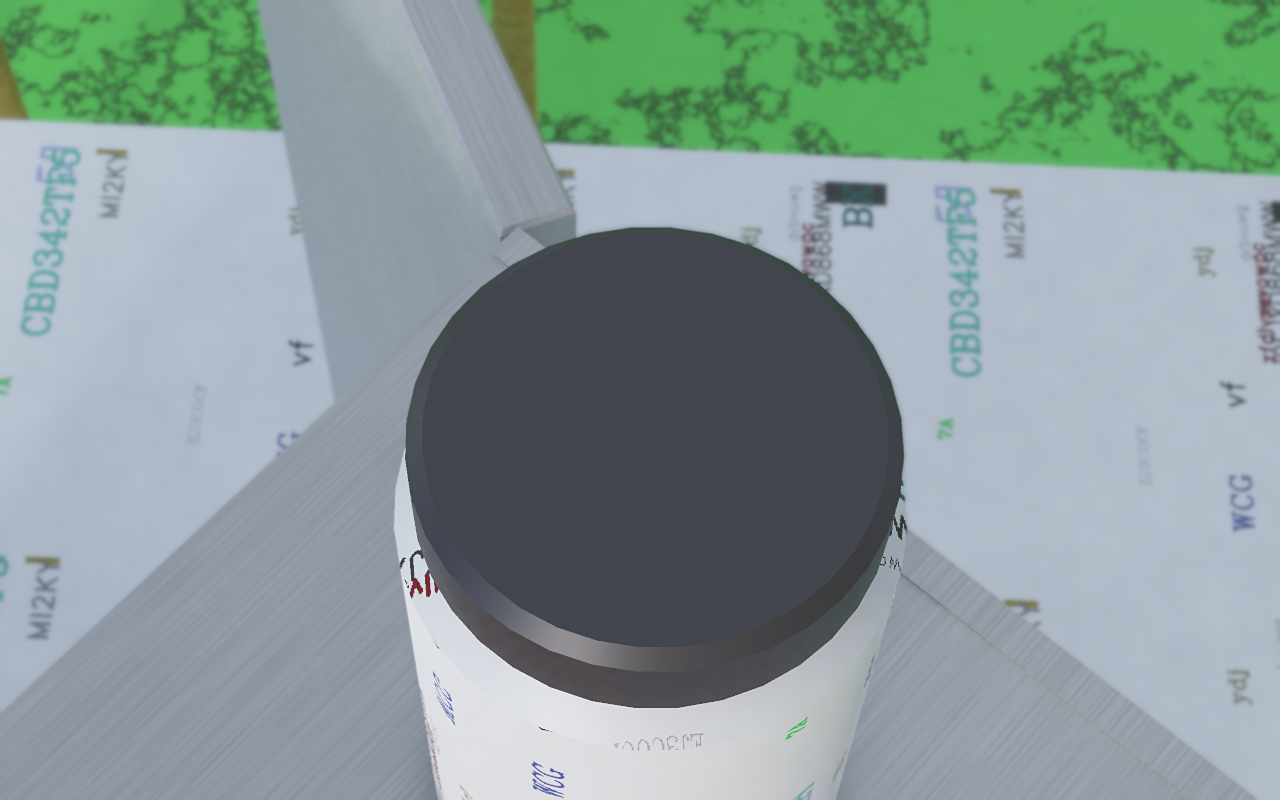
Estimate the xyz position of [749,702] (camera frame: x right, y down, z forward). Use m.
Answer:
(0.012, 0.034, 0.275)

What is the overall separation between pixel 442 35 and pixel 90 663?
13.0 cm

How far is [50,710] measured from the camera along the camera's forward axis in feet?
1.214

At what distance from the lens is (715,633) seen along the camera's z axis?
26.0 cm

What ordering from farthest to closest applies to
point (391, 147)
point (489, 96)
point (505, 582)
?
1. point (391, 147)
2. point (489, 96)
3. point (505, 582)

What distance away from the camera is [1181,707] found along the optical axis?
102.4 cm

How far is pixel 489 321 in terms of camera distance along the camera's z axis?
277mm

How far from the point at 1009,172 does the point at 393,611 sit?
2.667 ft

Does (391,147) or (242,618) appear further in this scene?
(391,147)

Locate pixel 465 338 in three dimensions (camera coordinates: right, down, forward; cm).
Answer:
(-2.0, -0.7, 27.6)

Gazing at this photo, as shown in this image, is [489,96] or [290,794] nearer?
[290,794]

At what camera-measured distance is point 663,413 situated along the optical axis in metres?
0.272

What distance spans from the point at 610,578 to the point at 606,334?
0.100ft

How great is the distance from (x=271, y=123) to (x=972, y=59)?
0.585 m

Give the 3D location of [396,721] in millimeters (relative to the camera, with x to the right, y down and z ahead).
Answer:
(-37, 49, 370)

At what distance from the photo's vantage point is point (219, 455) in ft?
3.512

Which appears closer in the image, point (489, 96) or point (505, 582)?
point (505, 582)

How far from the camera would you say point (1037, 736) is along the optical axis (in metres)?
0.371

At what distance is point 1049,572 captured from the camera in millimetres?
1052

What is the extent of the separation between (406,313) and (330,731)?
21.8 centimetres

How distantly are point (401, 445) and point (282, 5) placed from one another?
24.5 cm

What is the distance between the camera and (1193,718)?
102.2 cm

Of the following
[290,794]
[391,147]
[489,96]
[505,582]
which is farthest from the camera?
[391,147]
